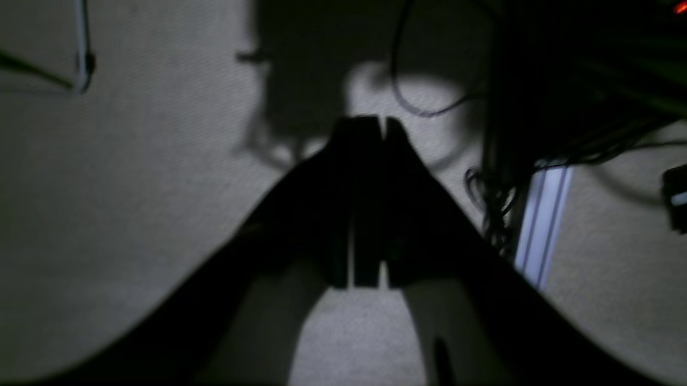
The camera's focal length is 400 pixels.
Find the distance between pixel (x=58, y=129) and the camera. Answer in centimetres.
It's roughly 71.3 centimetres from the lens.
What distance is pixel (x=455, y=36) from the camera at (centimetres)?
Around 55.9 centimetres.
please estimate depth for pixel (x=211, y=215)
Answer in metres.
It's about 0.729 metres away.
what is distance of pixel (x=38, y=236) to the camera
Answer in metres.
I'd estimate 0.806 metres.
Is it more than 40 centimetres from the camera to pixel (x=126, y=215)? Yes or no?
Yes.
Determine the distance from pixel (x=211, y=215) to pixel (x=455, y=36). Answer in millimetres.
About 505 millimetres.
